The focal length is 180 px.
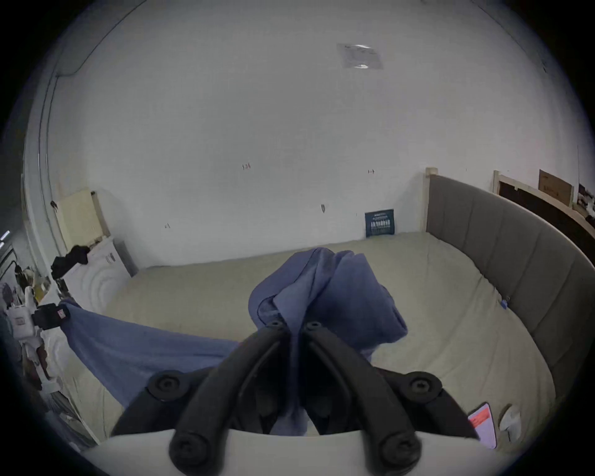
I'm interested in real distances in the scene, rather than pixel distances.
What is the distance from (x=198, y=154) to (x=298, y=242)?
72.7 cm

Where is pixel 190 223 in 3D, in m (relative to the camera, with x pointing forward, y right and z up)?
(0.922, -0.637, 0.088)

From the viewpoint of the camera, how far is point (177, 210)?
890 millimetres

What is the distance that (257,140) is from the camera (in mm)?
739

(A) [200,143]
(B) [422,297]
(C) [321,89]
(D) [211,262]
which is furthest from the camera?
(D) [211,262]

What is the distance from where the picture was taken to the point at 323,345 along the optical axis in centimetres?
7.2

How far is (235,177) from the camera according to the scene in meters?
0.815

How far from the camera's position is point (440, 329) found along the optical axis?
13.16 inches

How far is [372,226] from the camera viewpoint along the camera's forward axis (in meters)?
0.917

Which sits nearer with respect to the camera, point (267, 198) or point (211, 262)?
point (267, 198)

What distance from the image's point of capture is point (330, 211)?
88.9cm

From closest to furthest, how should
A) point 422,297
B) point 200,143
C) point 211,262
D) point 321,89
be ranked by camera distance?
1. point 422,297
2. point 321,89
3. point 200,143
4. point 211,262

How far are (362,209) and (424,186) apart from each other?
39.6 cm

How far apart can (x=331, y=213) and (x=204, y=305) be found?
740 mm

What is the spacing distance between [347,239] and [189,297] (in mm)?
859

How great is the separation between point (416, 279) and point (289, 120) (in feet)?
2.789

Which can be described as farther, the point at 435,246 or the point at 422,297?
the point at 435,246

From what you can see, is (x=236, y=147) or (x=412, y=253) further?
(x=236, y=147)

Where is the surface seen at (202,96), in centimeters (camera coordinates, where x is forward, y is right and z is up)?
(61.7, -48.7, 72.5)

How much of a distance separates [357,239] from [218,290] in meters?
0.758

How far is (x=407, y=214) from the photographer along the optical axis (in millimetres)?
881

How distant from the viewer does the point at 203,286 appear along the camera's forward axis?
2.479 ft

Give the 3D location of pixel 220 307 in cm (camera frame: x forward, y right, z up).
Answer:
(60.9, -29.9, -26.8)
